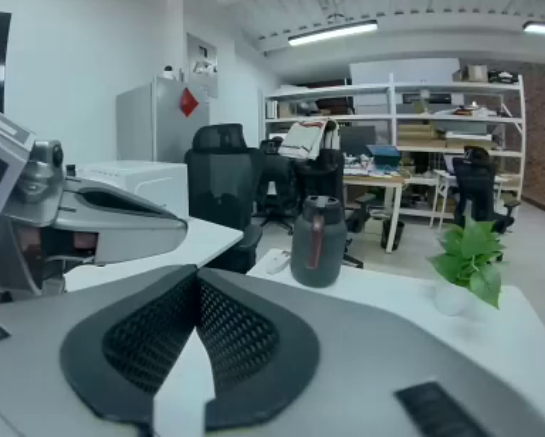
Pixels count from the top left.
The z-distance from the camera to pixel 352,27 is 203 cm.
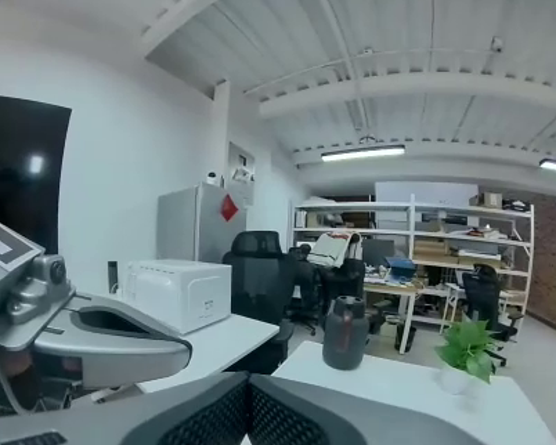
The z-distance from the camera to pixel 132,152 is 140 cm.
